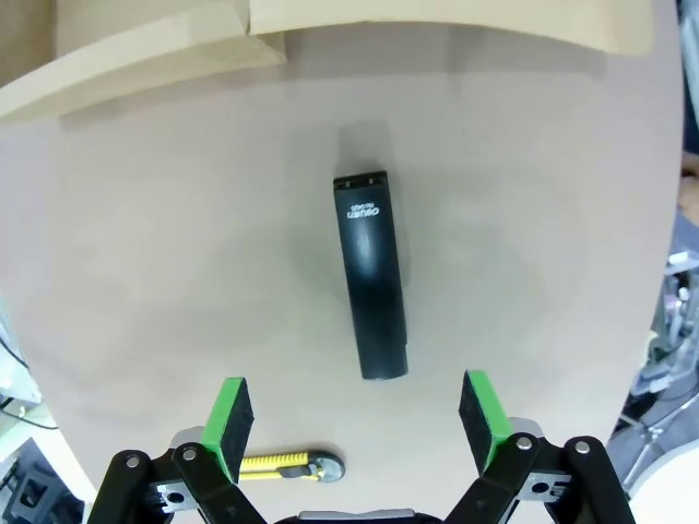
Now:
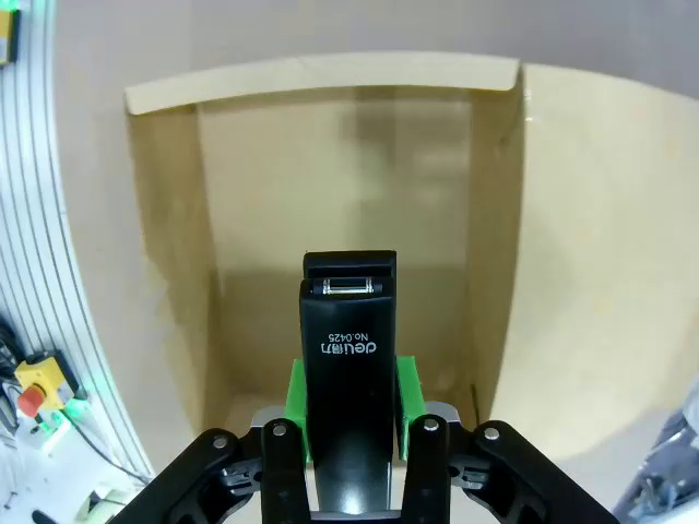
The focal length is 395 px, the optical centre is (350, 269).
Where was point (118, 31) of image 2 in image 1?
out of view
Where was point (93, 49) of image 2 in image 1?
out of view
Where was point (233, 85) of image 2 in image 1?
out of view
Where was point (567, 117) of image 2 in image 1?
out of view
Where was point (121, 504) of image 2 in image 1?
[33, 425]
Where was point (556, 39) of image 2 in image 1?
out of view
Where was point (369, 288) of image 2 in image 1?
moved
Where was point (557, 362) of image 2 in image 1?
out of view
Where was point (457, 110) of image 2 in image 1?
out of view
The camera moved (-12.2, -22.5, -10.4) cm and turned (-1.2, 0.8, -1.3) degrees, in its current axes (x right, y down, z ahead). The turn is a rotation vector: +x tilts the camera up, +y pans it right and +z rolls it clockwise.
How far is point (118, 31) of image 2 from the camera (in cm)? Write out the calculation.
Same point in image 1: out of view, so can't triangulate
Depth ≈ 20.9 cm
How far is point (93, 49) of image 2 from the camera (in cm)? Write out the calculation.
Same point in image 1: out of view, so can't triangulate
Depth ≈ 21.3 cm
